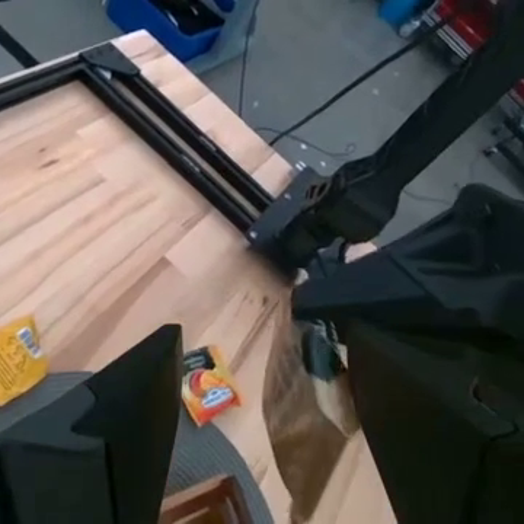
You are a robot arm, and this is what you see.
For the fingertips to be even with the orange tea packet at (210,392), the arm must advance 30.9 cm.
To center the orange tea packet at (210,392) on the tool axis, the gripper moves 2.6 cm left and 22.7 cm down.
